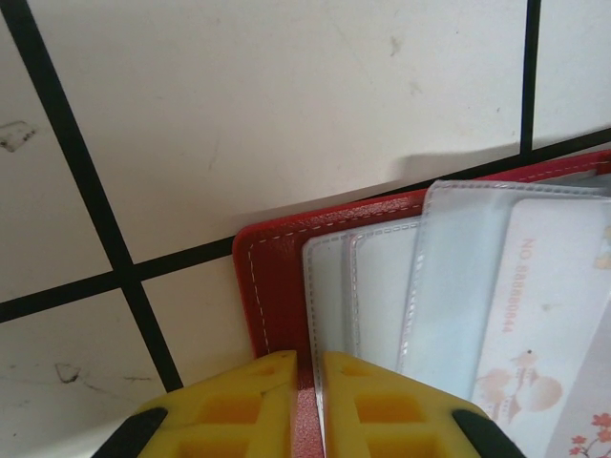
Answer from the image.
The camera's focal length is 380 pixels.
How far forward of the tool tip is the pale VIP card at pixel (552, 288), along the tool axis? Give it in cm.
1.4 cm
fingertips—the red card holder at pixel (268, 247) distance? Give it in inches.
1.4 in
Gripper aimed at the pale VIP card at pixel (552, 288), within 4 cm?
No
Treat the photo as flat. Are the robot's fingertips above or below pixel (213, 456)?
Above
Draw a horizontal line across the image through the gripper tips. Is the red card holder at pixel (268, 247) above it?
Yes
